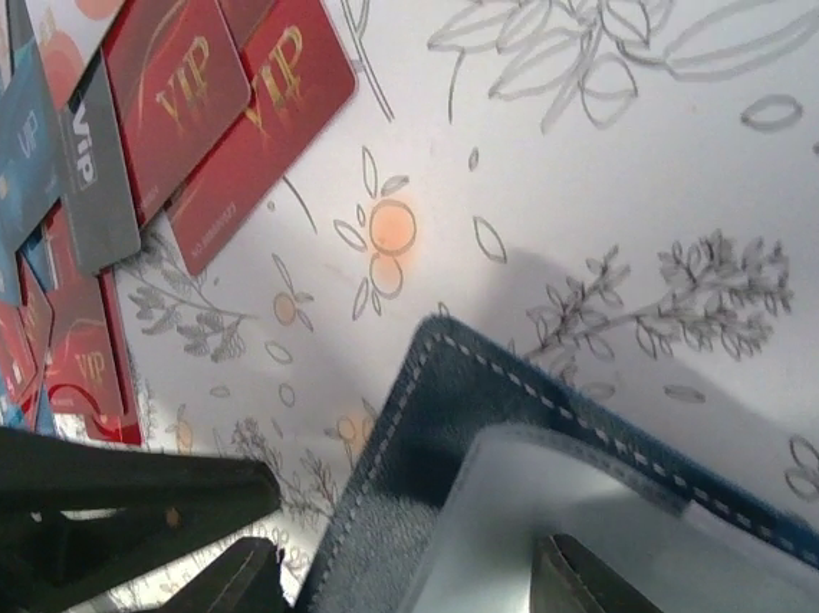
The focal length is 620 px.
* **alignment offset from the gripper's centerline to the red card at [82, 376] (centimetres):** left 13.8 and down 4.8
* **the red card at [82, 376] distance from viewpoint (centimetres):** 25.5
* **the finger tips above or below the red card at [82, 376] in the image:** below
